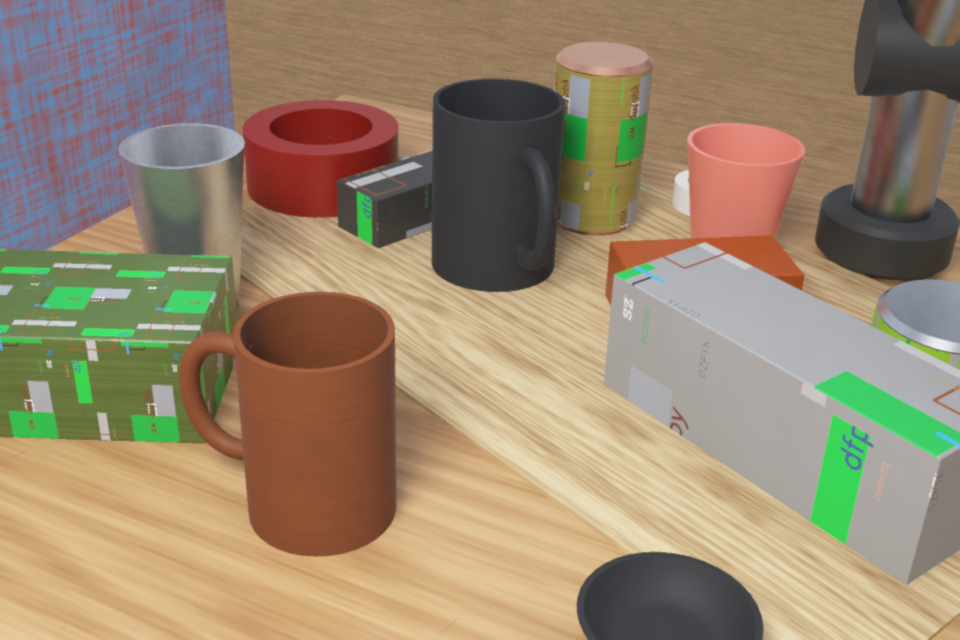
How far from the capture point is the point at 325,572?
0.534m

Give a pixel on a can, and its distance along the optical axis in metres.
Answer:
(602, 135), 0.798 metres

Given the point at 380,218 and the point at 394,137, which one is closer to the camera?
the point at 380,218

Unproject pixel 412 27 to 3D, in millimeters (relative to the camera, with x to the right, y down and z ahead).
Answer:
(-235, -1020, 4137)

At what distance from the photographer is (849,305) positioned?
76.1 cm

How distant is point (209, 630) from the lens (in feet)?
1.643

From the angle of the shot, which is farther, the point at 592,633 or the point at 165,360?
the point at 165,360

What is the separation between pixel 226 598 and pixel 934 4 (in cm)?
52.2

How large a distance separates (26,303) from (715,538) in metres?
0.367

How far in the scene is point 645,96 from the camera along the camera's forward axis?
799mm

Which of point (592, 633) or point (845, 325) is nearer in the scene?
point (592, 633)

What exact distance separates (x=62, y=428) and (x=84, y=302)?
66 mm

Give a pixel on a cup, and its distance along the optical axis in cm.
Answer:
(187, 193), 66.7 cm

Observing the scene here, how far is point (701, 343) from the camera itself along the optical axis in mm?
595

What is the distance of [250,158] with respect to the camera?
0.857 meters

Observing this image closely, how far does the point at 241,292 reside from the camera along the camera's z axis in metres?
0.758

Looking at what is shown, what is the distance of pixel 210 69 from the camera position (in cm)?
112.8

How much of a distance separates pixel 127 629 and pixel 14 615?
0.164 feet

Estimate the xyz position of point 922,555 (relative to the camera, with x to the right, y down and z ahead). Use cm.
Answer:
(19.7, 10.5, 52.9)
